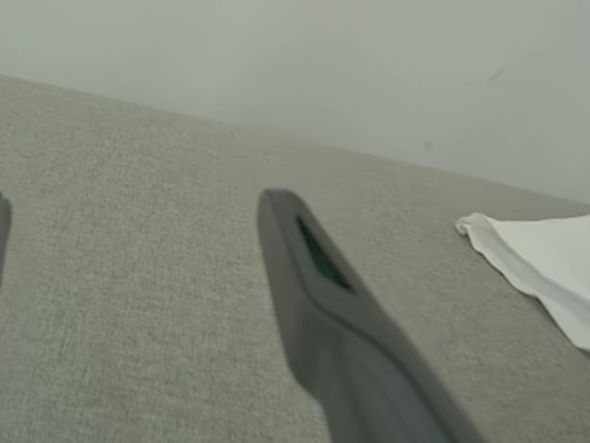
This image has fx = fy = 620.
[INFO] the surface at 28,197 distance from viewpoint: 276 mm
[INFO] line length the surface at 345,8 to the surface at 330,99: 100 mm
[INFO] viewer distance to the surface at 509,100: 712 mm
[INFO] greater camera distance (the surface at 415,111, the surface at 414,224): the surface at 415,111
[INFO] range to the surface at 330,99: 682 mm
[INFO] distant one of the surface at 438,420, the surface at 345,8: the surface at 345,8
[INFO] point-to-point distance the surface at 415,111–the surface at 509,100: 92 mm
